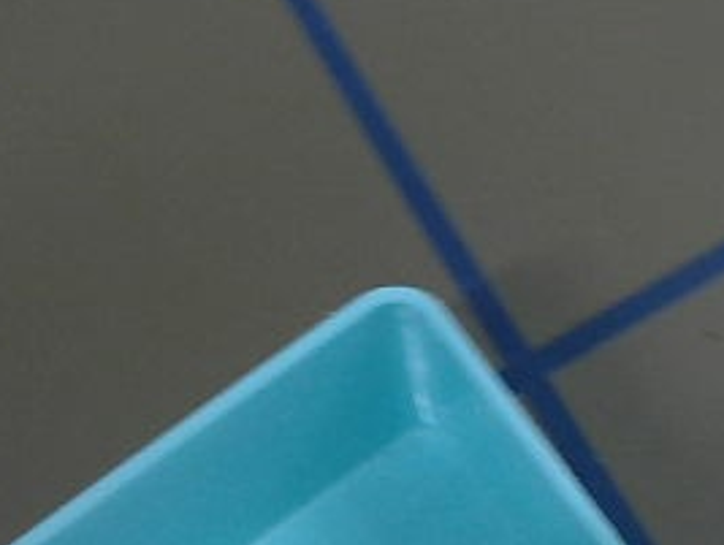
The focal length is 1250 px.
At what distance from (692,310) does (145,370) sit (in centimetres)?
18.9

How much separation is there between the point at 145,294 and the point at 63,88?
9.0 centimetres

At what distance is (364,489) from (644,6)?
0.672 feet

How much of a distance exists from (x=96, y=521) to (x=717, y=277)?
0.724ft

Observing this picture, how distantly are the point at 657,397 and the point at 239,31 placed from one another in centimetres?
20.6

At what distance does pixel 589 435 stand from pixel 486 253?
7.3cm

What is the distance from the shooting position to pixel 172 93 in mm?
471

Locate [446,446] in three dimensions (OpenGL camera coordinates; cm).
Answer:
(2.8, -5.7, -41.0)

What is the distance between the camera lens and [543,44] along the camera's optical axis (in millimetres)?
459

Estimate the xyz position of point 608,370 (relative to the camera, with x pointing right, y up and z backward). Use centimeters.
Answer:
(8.3, -3.3, -41.7)

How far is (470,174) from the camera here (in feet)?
1.463

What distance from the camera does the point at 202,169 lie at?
1.505 feet

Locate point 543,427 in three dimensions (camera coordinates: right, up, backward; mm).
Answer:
(61, -52, -413)

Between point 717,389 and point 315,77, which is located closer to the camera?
point 717,389

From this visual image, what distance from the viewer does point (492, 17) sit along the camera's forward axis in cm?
46.6

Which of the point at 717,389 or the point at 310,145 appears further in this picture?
the point at 310,145

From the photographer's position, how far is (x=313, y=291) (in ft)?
1.435

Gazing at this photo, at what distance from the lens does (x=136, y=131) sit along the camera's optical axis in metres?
0.467

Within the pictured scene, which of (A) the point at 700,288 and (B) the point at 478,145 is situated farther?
(B) the point at 478,145

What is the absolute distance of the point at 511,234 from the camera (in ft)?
1.432

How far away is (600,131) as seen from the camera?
0.445 m
